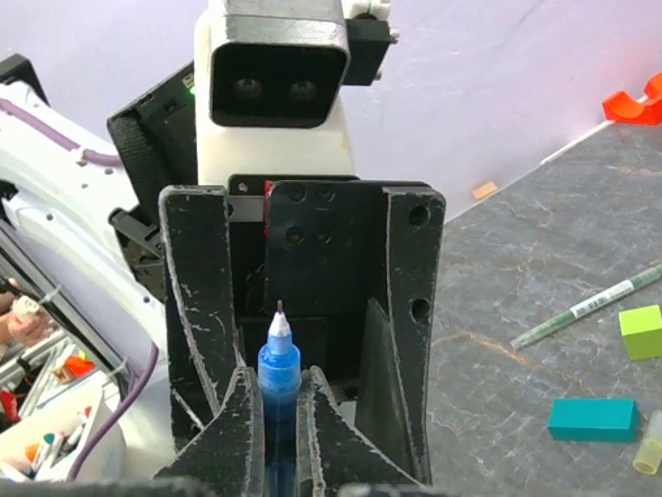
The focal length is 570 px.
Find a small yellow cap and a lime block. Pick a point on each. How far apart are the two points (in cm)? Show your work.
Small yellow cap: at (653, 441), depth: about 32.6 cm
Lime block: at (644, 331), depth: about 37.2 cm
Difference across the image: about 6.7 cm
Depth difference = 37.2 - 32.6 = 4.6 cm
Total distance = sqrt(difference across the image^2 + depth difference^2) = sqrt(6.7^2 + 4.6^2) = 8.1 cm
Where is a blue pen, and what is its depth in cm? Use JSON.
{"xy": [278, 391], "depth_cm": 11.9}
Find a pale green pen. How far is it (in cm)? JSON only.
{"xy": [601, 300], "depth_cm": 44.0}
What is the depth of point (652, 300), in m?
0.421
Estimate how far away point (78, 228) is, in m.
0.446
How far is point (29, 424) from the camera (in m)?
0.717
